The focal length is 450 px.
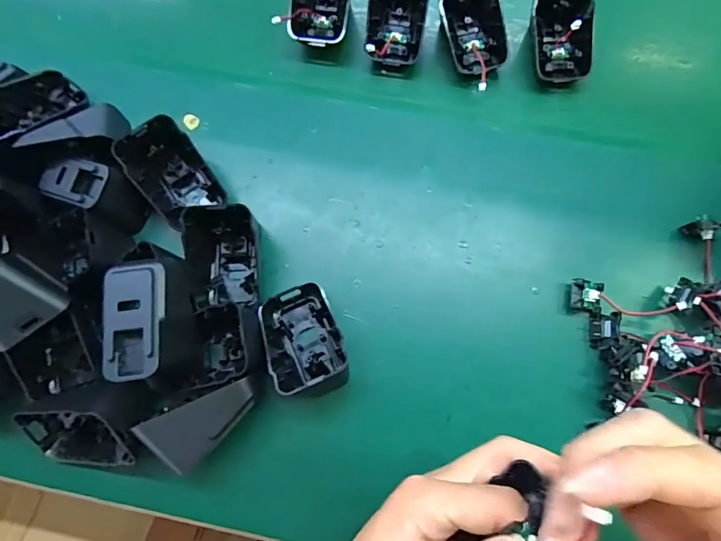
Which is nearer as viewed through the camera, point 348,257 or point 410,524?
point 410,524

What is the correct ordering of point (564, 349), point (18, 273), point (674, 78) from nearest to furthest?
point (18, 273) < point (564, 349) < point (674, 78)

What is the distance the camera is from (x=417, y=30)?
344mm

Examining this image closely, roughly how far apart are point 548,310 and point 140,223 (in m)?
0.287

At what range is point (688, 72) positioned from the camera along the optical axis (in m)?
0.733

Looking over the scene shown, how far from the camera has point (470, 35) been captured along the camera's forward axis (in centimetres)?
34.2

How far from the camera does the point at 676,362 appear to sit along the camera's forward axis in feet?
0.842

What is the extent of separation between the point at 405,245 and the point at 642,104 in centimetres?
74.7

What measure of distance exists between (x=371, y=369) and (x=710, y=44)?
2.753ft

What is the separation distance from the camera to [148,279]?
10.36 inches

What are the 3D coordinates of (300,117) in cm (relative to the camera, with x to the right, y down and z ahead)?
(-4.3, -11.4, 34.4)

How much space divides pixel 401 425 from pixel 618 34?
0.873 m

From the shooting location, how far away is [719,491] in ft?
0.413

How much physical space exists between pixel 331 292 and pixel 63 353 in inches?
7.13

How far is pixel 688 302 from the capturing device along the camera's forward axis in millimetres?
253

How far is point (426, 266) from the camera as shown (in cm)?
30.6

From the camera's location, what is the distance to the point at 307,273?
30.9 centimetres

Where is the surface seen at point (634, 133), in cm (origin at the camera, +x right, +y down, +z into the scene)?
(51.9, -25.8, 80.7)

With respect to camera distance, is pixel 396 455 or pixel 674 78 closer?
pixel 396 455

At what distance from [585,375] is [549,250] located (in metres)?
0.086

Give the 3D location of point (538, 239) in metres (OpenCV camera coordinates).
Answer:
(0.124, -0.021, 0.303)

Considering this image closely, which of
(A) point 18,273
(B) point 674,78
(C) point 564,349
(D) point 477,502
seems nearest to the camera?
(D) point 477,502

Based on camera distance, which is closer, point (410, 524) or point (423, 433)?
point (410, 524)
